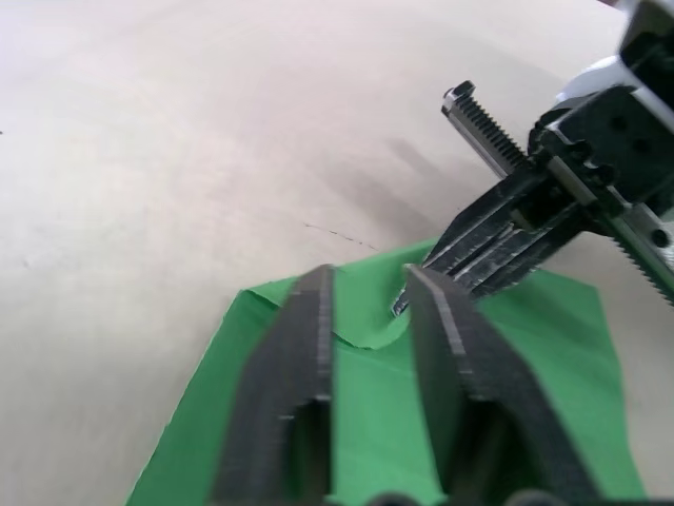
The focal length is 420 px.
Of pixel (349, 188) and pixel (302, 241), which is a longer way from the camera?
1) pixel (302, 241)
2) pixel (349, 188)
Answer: 2
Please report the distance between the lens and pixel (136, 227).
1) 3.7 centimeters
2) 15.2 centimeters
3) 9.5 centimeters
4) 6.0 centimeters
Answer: 2
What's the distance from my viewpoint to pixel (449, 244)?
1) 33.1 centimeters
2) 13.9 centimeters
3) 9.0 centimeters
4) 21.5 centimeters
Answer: 2
